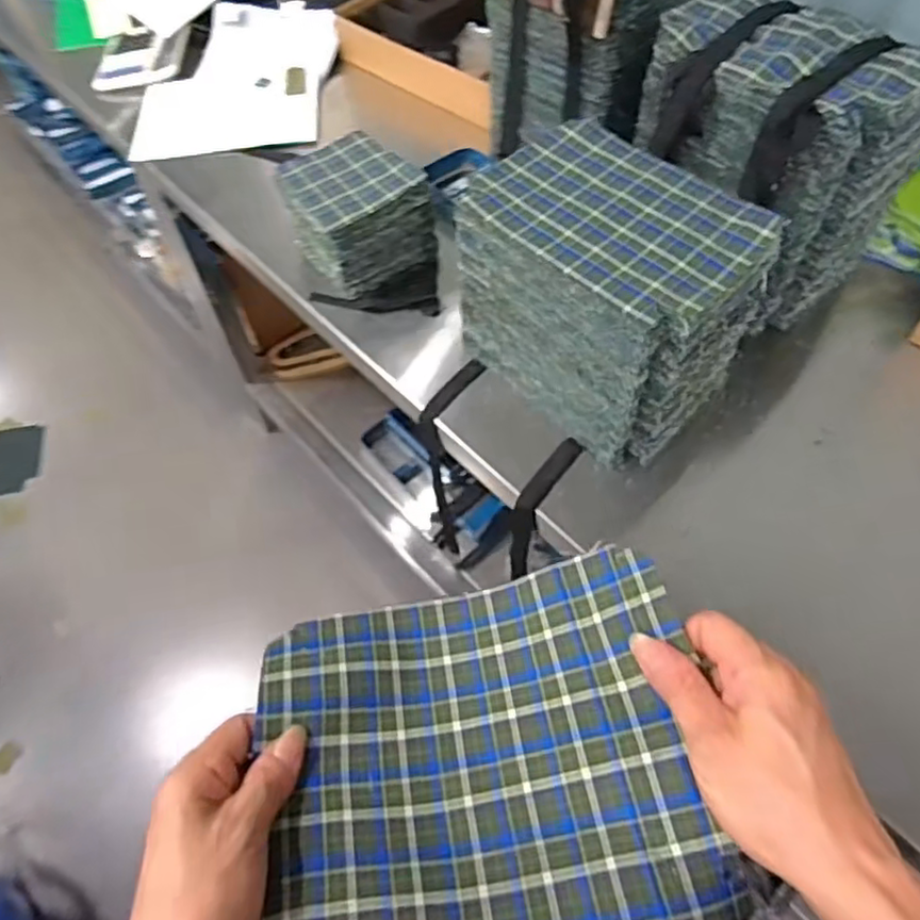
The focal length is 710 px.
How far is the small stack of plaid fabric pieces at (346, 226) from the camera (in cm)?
91.5
